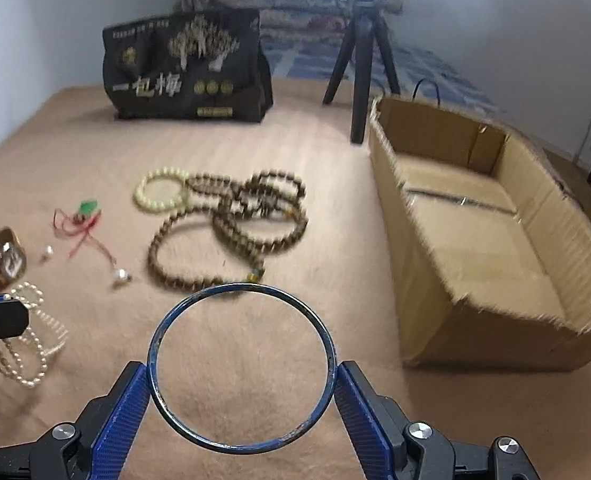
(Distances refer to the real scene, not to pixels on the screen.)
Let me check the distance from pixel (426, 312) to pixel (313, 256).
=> Around 9.5cm, point to point.
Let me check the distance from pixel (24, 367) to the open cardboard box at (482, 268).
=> Around 32.3cm, point to point.
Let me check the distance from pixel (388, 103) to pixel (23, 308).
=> Around 34.1cm, point to point.
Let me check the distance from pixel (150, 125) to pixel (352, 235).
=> Around 30.8cm, point to point.
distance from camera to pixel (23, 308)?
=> Pixel (23, 308) sits about 11.3cm away.
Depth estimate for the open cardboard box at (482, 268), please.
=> Maybe 21.6cm.
